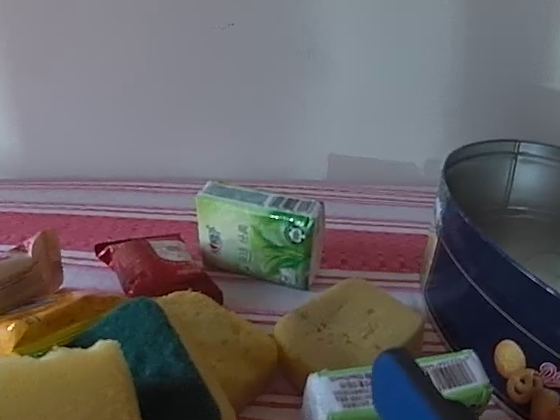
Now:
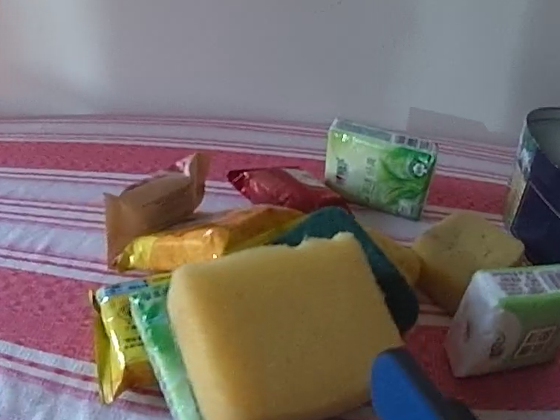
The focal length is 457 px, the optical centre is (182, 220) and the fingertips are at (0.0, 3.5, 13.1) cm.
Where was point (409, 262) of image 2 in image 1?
[259, 350]
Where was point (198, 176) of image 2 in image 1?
[46, 255]
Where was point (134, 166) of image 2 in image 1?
[22, 236]
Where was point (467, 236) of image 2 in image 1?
[348, 312]
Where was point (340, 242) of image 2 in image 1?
[97, 353]
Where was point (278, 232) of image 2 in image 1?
[87, 324]
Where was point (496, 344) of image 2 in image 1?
out of view
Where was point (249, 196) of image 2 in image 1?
[115, 271]
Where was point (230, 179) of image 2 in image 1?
[97, 253]
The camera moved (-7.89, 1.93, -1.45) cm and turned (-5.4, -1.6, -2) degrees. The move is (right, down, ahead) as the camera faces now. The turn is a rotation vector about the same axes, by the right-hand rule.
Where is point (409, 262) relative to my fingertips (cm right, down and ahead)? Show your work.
In image 1: (259, 350)
Lens distortion: too large to triangulate
Depth by eye ≈ 21.5 cm
Right of the camera ≈ 11.8 cm
Down from the camera ≈ 2.2 cm
From the fingertips = (right, down, depth) − fingertips = (11.8, 2.2, 21.5) − (0.0, 3.5, 13.1) = (11.8, -1.3, 8.4) cm
Between the fingers? no
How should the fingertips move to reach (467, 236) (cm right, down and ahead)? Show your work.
In image 1: (348, 312)
Lens distortion: too large to triangulate
Depth by eye ≈ 22.5 cm
Right of the camera ≈ 16.4 cm
Down from the camera ≈ 0.9 cm
From the fingertips = (right, down, depth) − fingertips = (16.4, 0.9, 22.5) − (0.0, 3.5, 13.1) = (16.4, -2.6, 9.4) cm
Between the fingers? no
